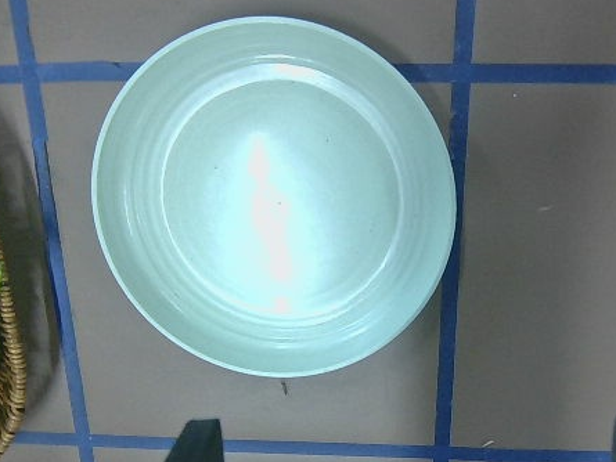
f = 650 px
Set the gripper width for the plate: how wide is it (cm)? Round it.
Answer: 19 centimetres.
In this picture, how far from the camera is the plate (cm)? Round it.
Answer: 37 centimetres.
